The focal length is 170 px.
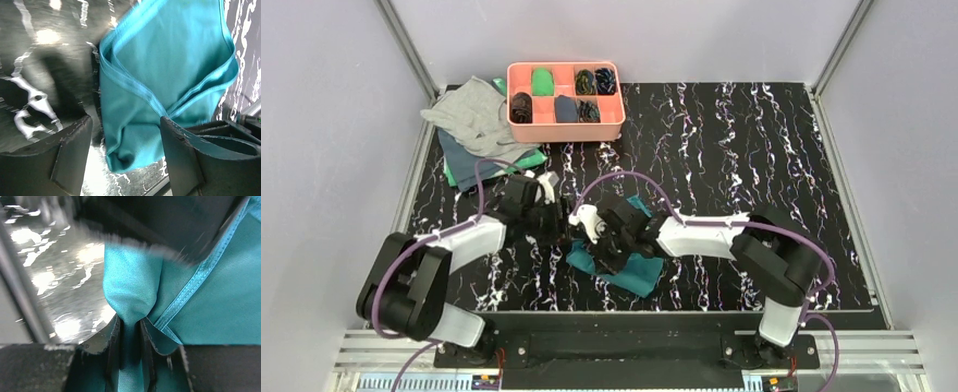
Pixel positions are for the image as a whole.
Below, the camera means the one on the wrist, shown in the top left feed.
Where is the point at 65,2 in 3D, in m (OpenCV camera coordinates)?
(-0.044, -0.065, 0.113)

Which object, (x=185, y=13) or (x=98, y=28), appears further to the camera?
(x=185, y=13)

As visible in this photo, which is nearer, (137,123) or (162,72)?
(137,123)

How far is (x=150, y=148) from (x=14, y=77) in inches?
5.18

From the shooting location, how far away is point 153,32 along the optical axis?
16.7cm

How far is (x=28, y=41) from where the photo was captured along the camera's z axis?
108 mm

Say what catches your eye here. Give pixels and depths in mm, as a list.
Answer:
- napkin (163,70): 192 mm

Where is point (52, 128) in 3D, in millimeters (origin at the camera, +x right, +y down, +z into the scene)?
(-64, 25, 136)

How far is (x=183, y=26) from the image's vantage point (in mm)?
188

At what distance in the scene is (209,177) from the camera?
6.4 cm

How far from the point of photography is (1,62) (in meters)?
0.10

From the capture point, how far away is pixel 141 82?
0.584ft

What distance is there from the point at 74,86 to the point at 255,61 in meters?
0.38

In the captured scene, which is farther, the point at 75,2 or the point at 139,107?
the point at 139,107

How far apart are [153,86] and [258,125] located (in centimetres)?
11.1

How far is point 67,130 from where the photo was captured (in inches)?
4.07

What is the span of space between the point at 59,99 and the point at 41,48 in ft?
0.13

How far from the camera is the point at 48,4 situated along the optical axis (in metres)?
0.11
